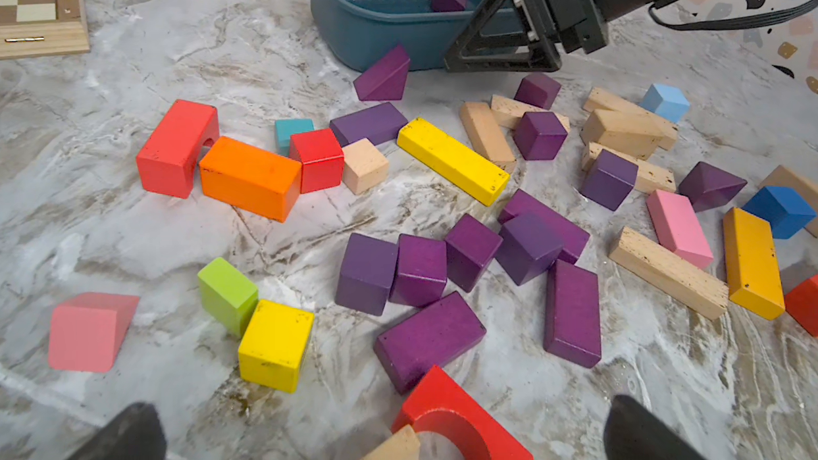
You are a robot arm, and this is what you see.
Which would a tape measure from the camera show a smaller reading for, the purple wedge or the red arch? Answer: the red arch
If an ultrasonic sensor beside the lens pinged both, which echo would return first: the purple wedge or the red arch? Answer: the red arch
